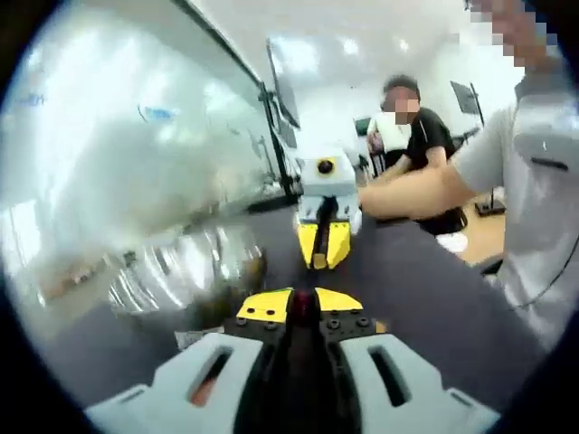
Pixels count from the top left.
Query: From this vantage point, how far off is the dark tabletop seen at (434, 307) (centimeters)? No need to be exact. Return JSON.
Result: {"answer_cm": 14}
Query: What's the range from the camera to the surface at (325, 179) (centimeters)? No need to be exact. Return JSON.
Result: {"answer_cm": 27}
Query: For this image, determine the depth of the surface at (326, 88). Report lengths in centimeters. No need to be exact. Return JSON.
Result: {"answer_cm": 299}
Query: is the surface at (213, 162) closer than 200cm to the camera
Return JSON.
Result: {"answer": true}
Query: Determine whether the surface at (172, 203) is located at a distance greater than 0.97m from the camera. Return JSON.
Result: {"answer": false}
